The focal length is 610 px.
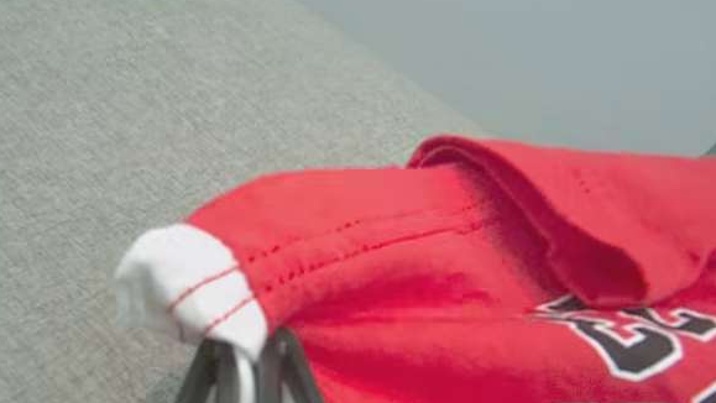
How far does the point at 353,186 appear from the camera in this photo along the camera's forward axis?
12.4cm

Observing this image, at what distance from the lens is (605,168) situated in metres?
0.152

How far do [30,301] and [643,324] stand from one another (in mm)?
138

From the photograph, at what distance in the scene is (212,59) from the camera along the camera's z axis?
267mm

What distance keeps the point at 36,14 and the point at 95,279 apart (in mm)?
144

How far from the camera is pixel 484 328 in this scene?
119mm

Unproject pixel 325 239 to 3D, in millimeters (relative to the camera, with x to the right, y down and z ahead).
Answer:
(-6, 7, 110)

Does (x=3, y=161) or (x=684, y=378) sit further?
(x=3, y=161)

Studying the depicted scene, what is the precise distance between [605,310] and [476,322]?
0.103ft

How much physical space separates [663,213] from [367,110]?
0.162 meters

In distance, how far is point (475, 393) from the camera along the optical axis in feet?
0.377

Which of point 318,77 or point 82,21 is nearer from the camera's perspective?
point 82,21

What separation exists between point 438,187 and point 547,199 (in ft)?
0.071

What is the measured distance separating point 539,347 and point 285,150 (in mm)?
140

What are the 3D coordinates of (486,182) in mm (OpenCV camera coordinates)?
(28, -4, 149)

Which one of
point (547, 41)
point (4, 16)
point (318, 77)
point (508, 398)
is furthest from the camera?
point (547, 41)

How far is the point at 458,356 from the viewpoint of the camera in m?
0.114

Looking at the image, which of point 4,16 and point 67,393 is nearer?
point 67,393

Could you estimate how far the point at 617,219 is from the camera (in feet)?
0.467

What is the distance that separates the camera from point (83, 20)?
25.2 cm

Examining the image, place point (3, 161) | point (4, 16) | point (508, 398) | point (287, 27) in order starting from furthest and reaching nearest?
point (287, 27), point (4, 16), point (3, 161), point (508, 398)

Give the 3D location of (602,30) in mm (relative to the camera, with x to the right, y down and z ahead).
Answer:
(198, -138, 583)

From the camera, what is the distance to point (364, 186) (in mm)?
125
